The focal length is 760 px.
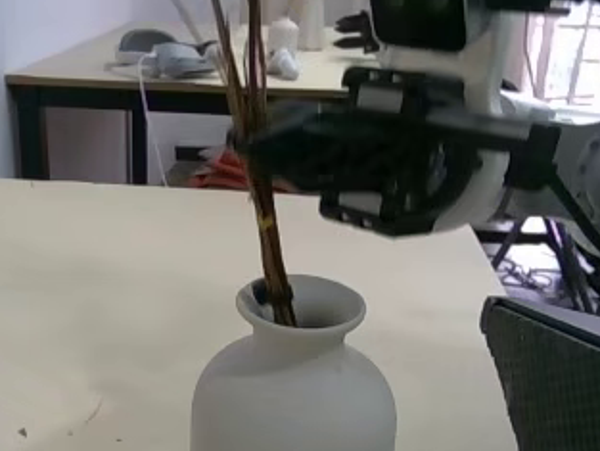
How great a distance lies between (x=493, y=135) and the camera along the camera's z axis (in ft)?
0.90

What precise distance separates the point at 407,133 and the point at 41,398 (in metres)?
0.27

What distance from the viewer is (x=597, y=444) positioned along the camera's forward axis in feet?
0.27

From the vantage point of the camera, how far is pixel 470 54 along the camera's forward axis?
28.8cm

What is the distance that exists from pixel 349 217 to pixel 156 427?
0.19m

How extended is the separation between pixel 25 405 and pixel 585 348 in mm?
392

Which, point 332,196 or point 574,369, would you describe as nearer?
point 574,369

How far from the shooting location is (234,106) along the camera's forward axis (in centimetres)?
25.6

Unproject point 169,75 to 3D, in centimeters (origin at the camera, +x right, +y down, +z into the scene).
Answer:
(-21.5, -24.5, 124.1)

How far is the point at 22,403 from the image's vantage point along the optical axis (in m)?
0.42

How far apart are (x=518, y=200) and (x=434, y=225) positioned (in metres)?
0.07

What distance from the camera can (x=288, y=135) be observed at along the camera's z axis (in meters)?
0.27

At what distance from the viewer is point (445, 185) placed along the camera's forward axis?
0.957 ft

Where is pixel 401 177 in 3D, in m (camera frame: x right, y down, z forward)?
(0.036, -0.017, 0.289)

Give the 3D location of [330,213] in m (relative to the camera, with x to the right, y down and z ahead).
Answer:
(0.011, -0.004, 0.300)

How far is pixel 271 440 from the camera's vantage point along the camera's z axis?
25.6 cm

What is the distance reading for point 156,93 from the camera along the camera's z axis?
1.23m
